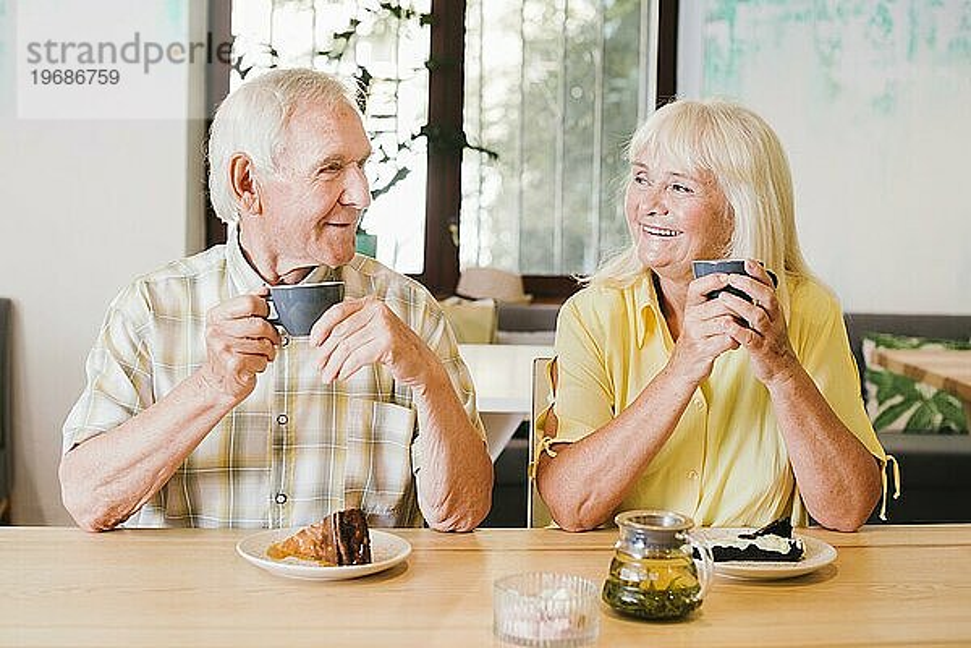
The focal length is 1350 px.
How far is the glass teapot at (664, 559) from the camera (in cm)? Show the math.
Endpoints: (657, 510), (657, 621)
Actual size ≈ 11.9 cm
Size in pixels = 621 - 510 = 111 px
Depth = focal length · actual size / size in pixels = 1350 · 11.9 / 111 = 144.7 cm
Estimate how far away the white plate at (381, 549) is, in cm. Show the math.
Endpoints: (236, 551), (411, 551)
Actual size ≈ 20.8 cm
Size in pixels = 411 - 236 = 175 px
Depth = focal length · actual size / size in pixels = 1350 · 20.8 / 175 = 160.5 cm
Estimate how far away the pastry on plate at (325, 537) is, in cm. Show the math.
Endpoints: (266, 550), (371, 550)
Actual size ≈ 12.2 cm
Size in pixels = 371 - 266 = 105 px
Depth = focal length · actual size / size in pixels = 1350 · 12.2 / 105 = 156.9 cm
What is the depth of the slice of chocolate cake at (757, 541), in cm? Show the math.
Endpoints: (714, 561), (795, 537)
Actual size ≈ 10.2 cm
Size in pixels = √((795 - 714)² + (561 - 537)²) = 84 px
Depth = focal length · actual size / size in pixels = 1350 · 10.2 / 84 = 163.9 cm
